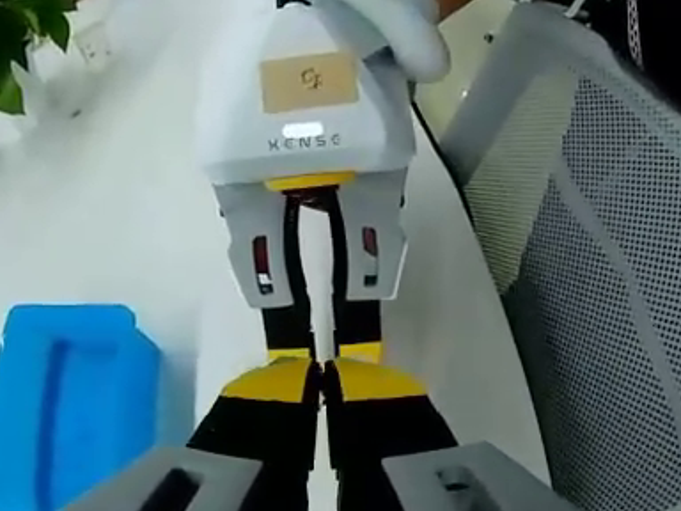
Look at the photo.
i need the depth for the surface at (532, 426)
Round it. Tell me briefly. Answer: Roughly 20 cm from the viewpoint.
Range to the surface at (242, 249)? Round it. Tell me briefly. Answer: About 16 cm from the camera.
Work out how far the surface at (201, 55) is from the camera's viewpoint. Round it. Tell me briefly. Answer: The depth is 50 cm.
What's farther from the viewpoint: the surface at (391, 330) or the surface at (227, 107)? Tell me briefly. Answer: The surface at (391, 330), I'd say.
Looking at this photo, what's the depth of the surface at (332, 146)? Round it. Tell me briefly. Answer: Looks like 9 cm.
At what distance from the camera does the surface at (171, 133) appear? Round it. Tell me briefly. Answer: It's 38 cm away.
